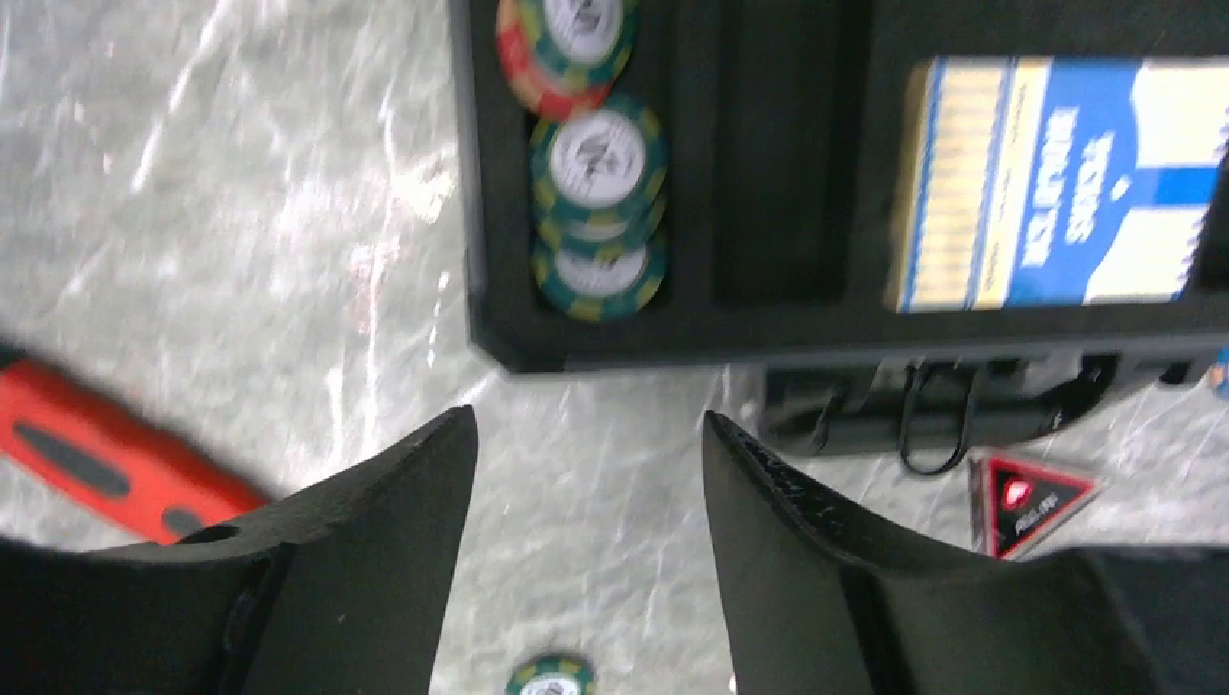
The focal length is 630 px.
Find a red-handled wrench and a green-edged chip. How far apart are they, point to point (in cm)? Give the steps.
Red-handled wrench: pixel (109, 459), depth ≈ 21.4 cm
Green-edged chip: pixel (594, 152), depth ≈ 17.6 cm
Offset in the image plane ≈ 19.3 cm
Depth offset = 21.4 - 17.6 = 3.8 cm
Distance = sqrt(offset in the image plane^2 + depth offset^2) = sqrt(19.3^2 + 3.8^2) = 19.7 cm
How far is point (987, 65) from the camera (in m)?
0.160
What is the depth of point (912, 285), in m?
0.176
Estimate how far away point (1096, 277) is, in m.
0.181
